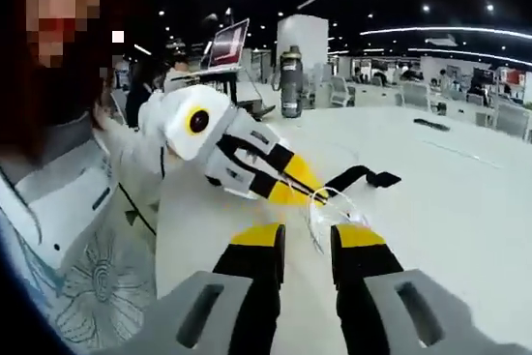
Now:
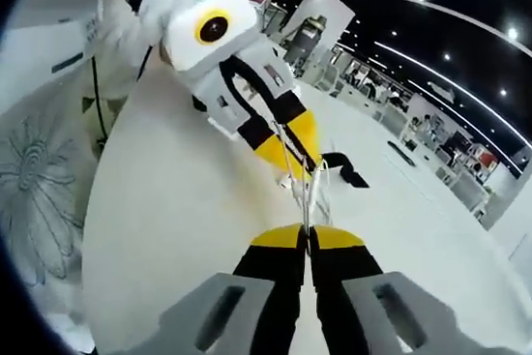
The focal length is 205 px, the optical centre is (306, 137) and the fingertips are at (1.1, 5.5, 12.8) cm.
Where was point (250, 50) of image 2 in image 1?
[235, 125]
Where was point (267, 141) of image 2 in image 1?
[274, 189]
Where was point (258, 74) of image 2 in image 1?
[248, 141]
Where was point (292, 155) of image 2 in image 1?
[301, 193]
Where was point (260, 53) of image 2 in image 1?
[243, 124]
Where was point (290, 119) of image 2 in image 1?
[285, 165]
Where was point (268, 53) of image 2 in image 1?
[249, 121]
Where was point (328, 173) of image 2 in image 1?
[343, 194]
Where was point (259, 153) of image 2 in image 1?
[273, 200]
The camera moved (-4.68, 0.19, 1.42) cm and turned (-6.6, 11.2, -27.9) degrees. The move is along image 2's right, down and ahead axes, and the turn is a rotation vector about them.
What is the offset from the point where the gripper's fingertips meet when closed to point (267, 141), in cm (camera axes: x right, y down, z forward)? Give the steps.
Match in image 1: (274, 189)
Lens distortion: small
With the camera's turn undone = (274, 189) rotated by (6.6, -11.2, 27.9) degrees = (217, 136)
Disparity in x = 217 - 267 = -50 px
Pixels from centre = 217 - 306 = -89 px
Depth = (focal length × move right - pixels from centre × move ahead) / disparity = (205 × (-4.68) - (-89) × 1.42) / (-50) = (-959.4 - (-126.38)) / (-50) = -833.02 / (-50) = 16.7 cm
Right of the camera = (x - centre x) × depth / focal length = (267 - 306) × 16.7 / 205 = -3.2 cm
Down from the camera = (y - centre y) × depth / focal length = (141 - 137) × 16.7 / 205 = 0.3 cm
Offset = (right, down, depth) - fingertips = (-3.2, 0.3, 16.7) - (1.1, 5.5, 12.8) = (-4.3, -5.2, 3.9) cm
Would the fingertips close on that exact spot? no
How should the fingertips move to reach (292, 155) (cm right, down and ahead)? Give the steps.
Match in image 1: (301, 193)
Lens distortion: small
With the camera's turn undone = (301, 193) rotated by (6.6, -11.2, 27.9) degrees = (242, 152)
Disparity in x = 242 - 292 = -50 px
Pixels from centre = 242 - 306 = -64 px
Depth = (focal length × move right - pixels from centre × move ahead) / disparity = (205 × (-4.68) - (-64) × 1.42) / (-50) = (-959.4 - (-90.88)) / (-50) = -868.52 / (-50) = 17.4 cm
Right of the camera = (x - centre x) × depth / focal length = (292 - 306) × 17.4 / 205 = -1.2 cm
Down from the camera = (y - centre y) × depth / focal length = (155 - 137) × 17.4 / 205 = 1.5 cm
Offset = (right, down, depth) - fingertips = (-1.2, 1.5, 17.4) - (1.1, 5.5, 12.8) = (-2.3, -4.0, 4.6) cm
Would the fingertips close on that exact spot? no
